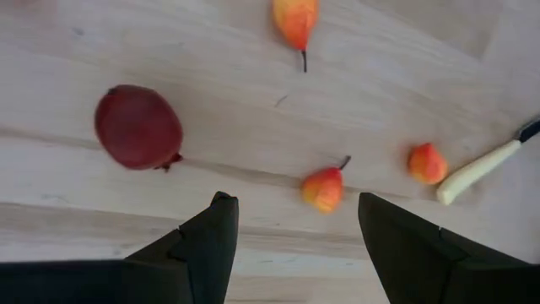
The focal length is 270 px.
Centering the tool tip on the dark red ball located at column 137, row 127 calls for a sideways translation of eight centimetres to the left.
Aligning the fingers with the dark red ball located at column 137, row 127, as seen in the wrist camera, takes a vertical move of two centimetres up.
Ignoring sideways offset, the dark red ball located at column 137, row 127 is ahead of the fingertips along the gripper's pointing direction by four centimetres.
